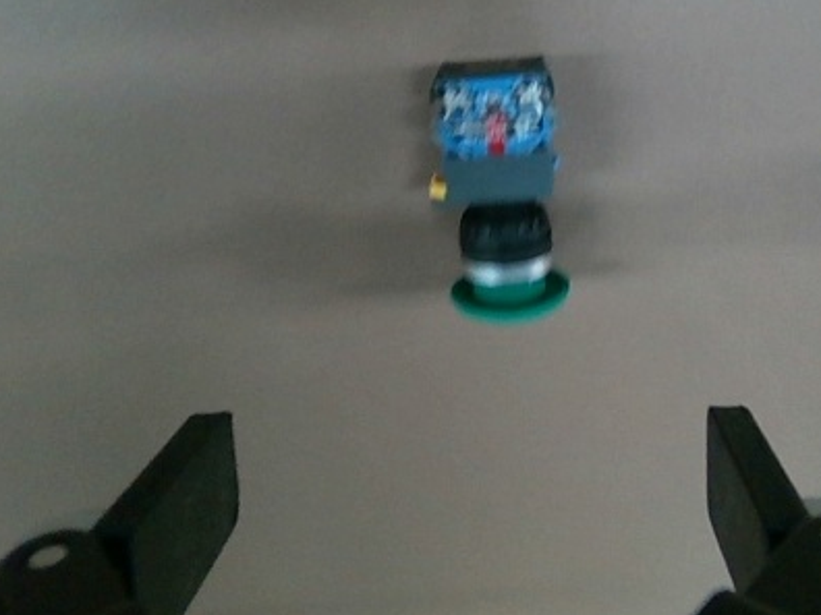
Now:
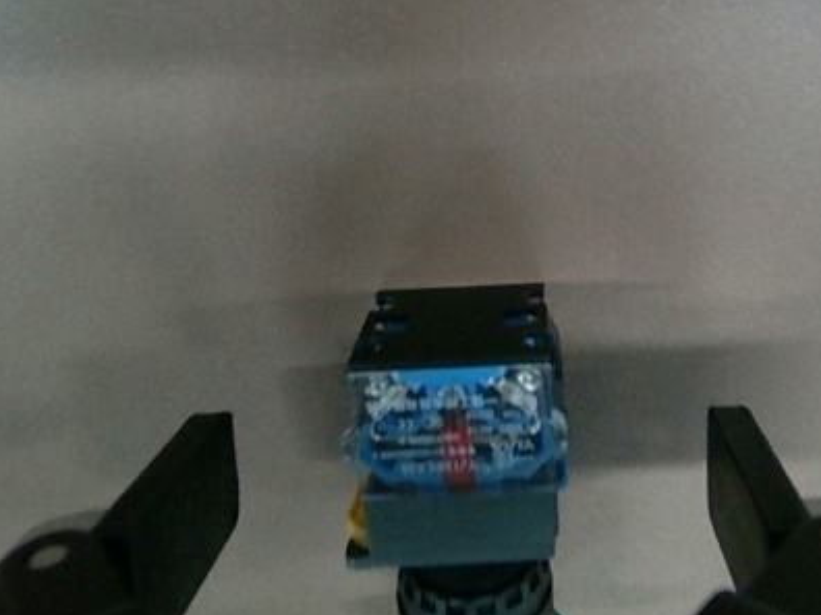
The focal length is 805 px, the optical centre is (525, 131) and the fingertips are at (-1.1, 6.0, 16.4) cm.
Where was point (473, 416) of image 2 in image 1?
[504, 109]
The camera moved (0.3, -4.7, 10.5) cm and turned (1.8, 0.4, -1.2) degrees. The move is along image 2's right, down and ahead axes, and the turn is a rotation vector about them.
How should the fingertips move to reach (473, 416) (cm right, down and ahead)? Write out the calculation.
Same point in image 1: (504, 109)
Lens distortion: small
Without the rotation = (504, 109) rotated by (-1.8, -0.4, 1.2) degrees = (499, 134)
Shift in y = 134 - 416 = -282 px
Pixels from centre = 134 - 131 = 3 px
Depth = (focal length * move down - pixels from centre * move ahead) / shift = (805 * (-4.7) - 3 * 10.5) / (-282) = (-3783.5 - 31.5) / (-282) = -3815 / (-282) = 13.5 cm
Right of the camera = (x - centre x) * depth / focal length = (473 - 525) * 13.5 / 805 = -0.9 cm
Down from the camera = (y - centre y) * depth / focal length = (416 - 131) * 13.5 / 805 = 4.8 cm
Offset = (right, down, depth) - fingertips = (-0.9, 4.8, 13.5) - (-1.1, 6.0, 16.4) = (0.2, -1.2, -2.9) cm
Between the fingers? maybe
